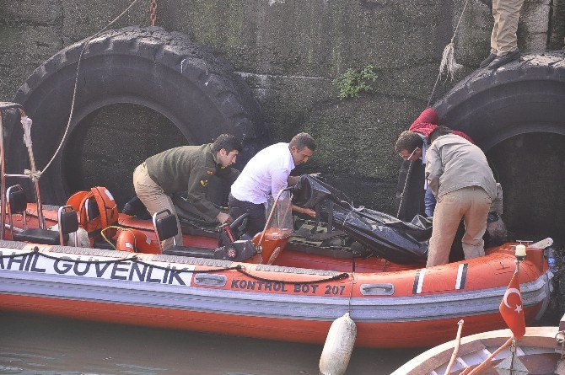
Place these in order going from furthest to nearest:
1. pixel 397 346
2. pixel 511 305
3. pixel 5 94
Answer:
pixel 5 94
pixel 397 346
pixel 511 305

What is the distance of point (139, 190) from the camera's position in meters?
16.9

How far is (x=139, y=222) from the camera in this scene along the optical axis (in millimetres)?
17703

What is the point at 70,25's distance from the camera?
20203mm

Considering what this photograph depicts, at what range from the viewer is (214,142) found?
16.5 metres

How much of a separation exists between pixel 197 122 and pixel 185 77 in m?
0.49

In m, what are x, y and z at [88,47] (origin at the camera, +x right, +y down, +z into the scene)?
(-2.03, -1.47, 18.92)

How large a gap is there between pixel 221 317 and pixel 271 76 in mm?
4878

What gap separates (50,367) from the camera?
563 inches

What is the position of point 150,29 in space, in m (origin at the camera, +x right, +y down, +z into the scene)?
(-1.40, -1.68, 19.14)

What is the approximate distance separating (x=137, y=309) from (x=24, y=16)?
258 inches

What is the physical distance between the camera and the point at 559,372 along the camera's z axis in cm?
1191

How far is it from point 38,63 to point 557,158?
6474mm

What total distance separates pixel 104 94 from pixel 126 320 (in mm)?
4557

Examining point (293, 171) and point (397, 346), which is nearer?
point (397, 346)

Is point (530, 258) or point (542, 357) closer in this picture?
point (542, 357)

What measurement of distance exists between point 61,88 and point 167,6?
146cm

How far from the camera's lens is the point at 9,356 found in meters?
14.6

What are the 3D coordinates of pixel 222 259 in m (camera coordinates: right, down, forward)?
(-0.53, 0.63, 15.74)

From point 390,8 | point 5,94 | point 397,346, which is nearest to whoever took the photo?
point 397,346

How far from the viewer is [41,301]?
1523 cm

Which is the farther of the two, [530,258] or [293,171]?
[293,171]

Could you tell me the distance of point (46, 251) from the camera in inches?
611
